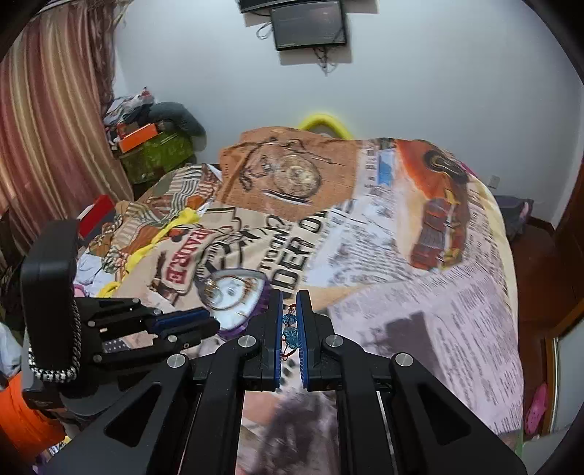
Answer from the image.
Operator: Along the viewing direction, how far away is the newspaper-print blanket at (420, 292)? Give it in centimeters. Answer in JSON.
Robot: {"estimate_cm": 24.2}
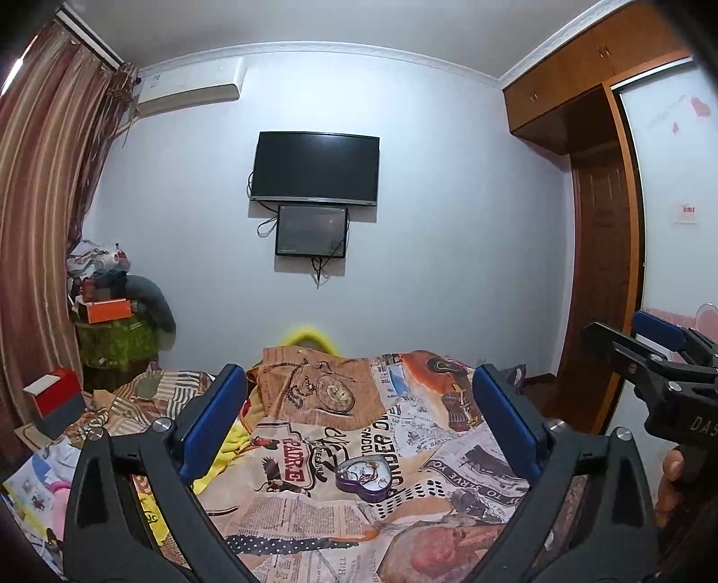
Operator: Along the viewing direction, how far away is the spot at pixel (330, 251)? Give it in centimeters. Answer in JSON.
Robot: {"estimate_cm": 151.0}
